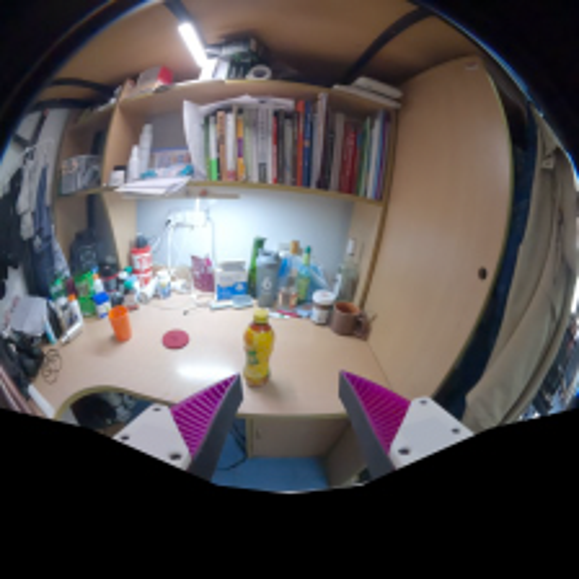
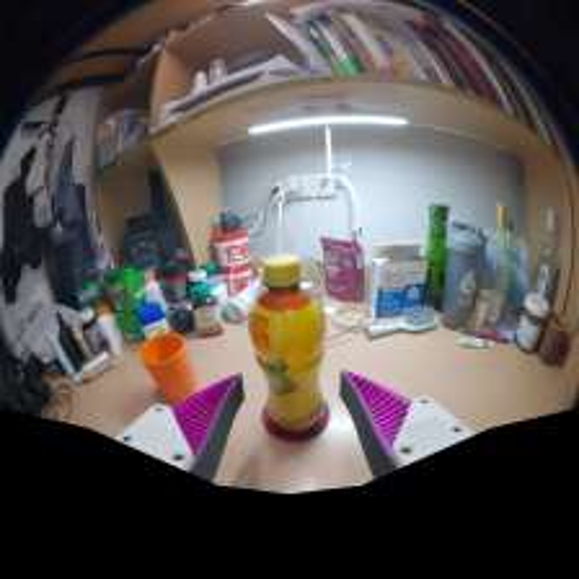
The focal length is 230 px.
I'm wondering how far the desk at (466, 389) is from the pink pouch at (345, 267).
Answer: Around 37 centimetres
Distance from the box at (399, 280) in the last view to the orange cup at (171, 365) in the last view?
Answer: Around 44 centimetres
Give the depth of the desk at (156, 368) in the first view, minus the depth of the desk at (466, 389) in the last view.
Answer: 26 centimetres
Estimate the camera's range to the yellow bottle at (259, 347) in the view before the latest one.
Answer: Around 46 centimetres
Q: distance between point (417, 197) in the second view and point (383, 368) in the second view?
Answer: Around 49 centimetres
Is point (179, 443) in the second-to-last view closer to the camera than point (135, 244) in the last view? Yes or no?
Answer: Yes
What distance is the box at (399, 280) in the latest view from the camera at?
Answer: Around 44 centimetres
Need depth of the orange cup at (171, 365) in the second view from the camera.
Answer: Around 25 centimetres
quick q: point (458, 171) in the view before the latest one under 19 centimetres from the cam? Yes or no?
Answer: No
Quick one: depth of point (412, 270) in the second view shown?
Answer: Around 43 centimetres
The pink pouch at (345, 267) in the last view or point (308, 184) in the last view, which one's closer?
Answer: The pink pouch at (345, 267) in the last view
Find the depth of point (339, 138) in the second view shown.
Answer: Around 54 centimetres
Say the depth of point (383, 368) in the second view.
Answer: Around 33 centimetres
